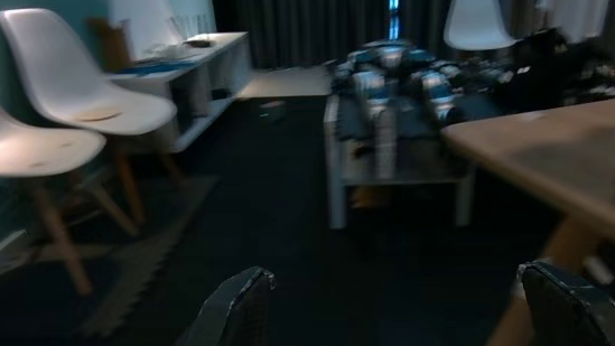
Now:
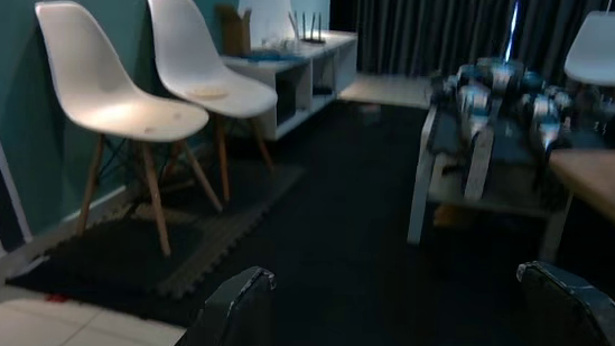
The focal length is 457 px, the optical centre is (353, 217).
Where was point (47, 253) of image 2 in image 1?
out of view
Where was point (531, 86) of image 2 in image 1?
[421, 63]
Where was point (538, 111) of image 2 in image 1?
[431, 86]
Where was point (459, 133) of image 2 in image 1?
[361, 116]
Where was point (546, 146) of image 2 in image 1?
[443, 116]
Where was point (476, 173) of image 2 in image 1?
[385, 153]
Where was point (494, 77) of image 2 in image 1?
[386, 59]
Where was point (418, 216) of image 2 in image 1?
[338, 204]
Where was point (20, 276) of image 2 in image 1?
out of view
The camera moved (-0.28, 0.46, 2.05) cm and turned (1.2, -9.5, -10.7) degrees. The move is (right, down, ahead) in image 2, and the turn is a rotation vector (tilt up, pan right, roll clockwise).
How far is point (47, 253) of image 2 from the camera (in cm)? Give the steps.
Match in image 1: out of view, so can't triangulate
Depth ~ 141.1 cm
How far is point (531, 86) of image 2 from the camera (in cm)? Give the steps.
Match in image 1: (421, 63)
Lens distortion: small
Corrected for the turn = (421, 63) rotated by (-1.2, 9.5, 10.7) degrees = (528, 90)
Parallax in y = 90 - 86 = 4 px, too small to triangulate
Depth ~ 153.4 cm
